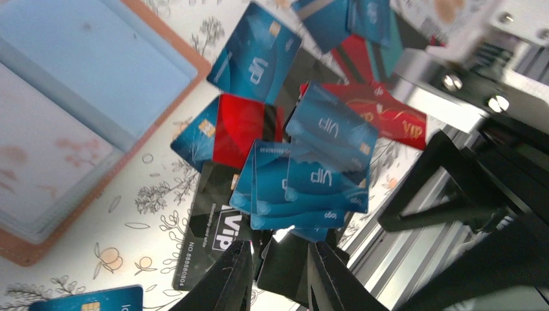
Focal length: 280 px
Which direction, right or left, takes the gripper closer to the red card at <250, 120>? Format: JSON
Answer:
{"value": "left"}
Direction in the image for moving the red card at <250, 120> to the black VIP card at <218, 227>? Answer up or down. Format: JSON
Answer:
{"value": "down"}
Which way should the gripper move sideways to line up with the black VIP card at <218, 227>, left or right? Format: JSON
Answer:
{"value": "left"}
